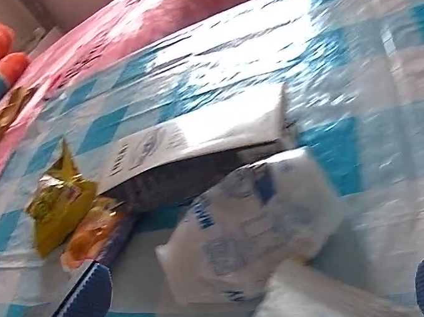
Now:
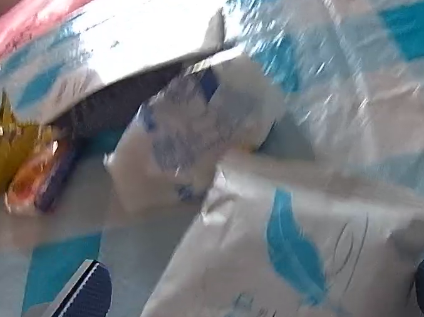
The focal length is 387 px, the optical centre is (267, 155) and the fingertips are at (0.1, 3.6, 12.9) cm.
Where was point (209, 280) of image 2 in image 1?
out of view
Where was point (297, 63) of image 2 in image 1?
[361, 155]
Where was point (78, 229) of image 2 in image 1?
[132, 304]
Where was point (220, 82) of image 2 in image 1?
[278, 189]
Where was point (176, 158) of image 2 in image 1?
[230, 260]
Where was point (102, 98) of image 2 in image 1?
[159, 176]
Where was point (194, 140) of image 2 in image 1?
[248, 244]
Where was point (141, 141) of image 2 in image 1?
[195, 237]
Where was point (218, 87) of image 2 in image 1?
[275, 194]
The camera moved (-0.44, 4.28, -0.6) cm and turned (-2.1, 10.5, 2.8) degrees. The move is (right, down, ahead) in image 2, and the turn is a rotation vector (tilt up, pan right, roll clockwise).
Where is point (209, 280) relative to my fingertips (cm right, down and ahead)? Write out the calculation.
In image 1: out of view, so can't triangulate
Depth by eye ≈ 12.0 cm
Right of the camera ≈ -1.9 cm
Down from the camera ≈ 4.0 cm
From the fingertips = (right, down, depth) − fingertips = (-1.9, 4.0, 12.0) − (0.1, 3.6, 12.9) = (-2.0, 0.4, -0.9) cm
Is that point where the fingertips would close? yes
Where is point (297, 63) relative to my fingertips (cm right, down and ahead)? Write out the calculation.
In image 1: (361, 155)
Lens distortion: small
Corrected for the turn = (361, 155) rotated by (2.1, -10.5, -2.8) degrees = (288, 138)
Disparity in y = 138 − 63 = 75 px
Pixels from centre = 138 − 155 = -17 px
Depth = (focal length × move down − pixels from centre × move ahead) ÷ disparity = (387 × 4.28 − (-17) × (-0.6)) ÷ 75 = (1656.36 − 10.2) ÷ 75 = 1646.16 ÷ 75 = 21.9 cm
Right of the camera ≈ 1.8 cm
Down from the camera ≈ -5.4 cm
From the fingertips = (right, down, depth) − fingertips = (1.8, -5.4, 21.9) − (0.1, 3.6, 12.9) = (1.7, -9.0, 9.0) cm
Is that point where the fingertips would close? no
